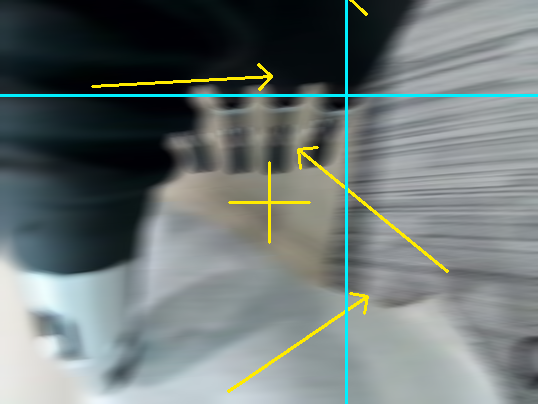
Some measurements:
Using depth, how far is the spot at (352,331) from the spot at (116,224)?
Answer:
Roughly 14.4 cm.
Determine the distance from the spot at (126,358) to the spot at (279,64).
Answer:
I'd say 9.7 cm.
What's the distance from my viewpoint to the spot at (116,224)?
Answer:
I'd say 6.2 cm.
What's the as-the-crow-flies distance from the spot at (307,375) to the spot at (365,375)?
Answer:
Roughly 3.8 cm in a straight line.
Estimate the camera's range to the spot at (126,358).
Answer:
It's roughly 8.3 cm from the lens.
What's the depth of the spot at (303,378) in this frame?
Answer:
12.3 cm from the camera.
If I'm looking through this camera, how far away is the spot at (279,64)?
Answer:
About 6.7 cm from the camera.
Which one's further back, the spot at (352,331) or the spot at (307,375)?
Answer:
The spot at (352,331), I'd say.
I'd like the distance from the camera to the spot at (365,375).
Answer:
It's roughly 14.0 cm from the lens.
